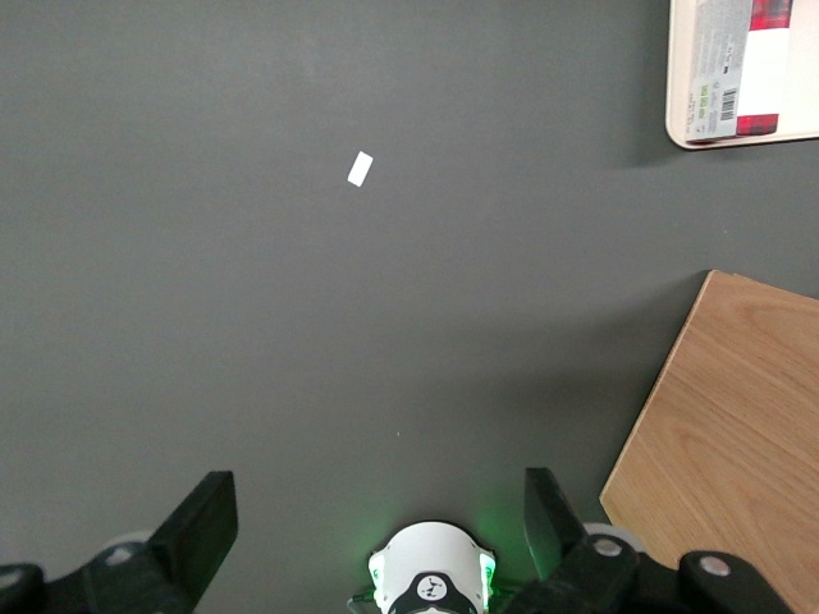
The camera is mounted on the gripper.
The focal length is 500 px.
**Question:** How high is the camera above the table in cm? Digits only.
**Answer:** 61.8

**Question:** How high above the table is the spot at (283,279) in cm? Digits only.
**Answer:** 0.0

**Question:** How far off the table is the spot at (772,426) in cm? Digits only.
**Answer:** 20.1

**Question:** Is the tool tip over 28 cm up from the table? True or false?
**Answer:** True

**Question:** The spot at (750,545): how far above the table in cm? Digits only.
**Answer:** 24.4

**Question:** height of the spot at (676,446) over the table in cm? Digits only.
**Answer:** 10.1

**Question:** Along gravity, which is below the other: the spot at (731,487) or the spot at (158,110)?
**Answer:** spot at (158,110)

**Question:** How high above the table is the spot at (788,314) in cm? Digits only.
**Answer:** 14.9

